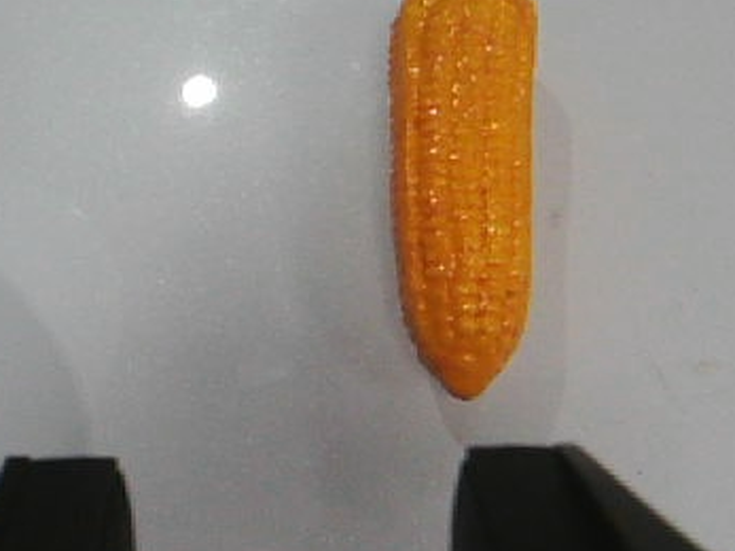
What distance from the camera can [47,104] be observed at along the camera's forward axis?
14.55 inches

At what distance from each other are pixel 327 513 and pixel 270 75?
0.505ft

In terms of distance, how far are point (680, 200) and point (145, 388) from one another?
0.180m

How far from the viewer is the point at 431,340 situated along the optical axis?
0.967 feet

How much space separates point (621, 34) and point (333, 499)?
18.4cm

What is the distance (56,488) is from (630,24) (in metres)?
0.309

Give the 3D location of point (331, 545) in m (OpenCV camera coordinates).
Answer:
(-0.011, 0.079, 0.310)

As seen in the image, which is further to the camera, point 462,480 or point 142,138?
point 142,138

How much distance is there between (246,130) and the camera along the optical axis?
0.361m

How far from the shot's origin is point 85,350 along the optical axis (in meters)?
0.335

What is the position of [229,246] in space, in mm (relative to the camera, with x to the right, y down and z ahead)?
(-46, -10, 345)

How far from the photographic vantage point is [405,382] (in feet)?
1.069

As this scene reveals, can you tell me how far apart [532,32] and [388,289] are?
91 millimetres

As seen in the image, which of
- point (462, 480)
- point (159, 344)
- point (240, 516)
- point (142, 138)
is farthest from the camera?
point (142, 138)

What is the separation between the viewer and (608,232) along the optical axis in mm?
339

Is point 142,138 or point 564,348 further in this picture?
point 142,138

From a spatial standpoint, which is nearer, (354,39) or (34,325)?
(34,325)

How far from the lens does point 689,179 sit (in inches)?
13.52

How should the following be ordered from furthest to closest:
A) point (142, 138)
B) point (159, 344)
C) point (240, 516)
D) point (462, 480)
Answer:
point (142, 138), point (159, 344), point (240, 516), point (462, 480)

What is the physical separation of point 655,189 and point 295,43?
0.133 metres

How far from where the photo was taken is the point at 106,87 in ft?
1.215

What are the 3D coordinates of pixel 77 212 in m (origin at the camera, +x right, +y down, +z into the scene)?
(-0.100, -0.022, 0.353)

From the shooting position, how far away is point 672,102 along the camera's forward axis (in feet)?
1.160
